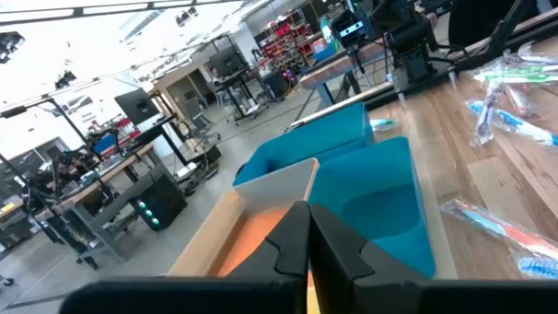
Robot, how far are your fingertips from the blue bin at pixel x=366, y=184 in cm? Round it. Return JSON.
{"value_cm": 33}
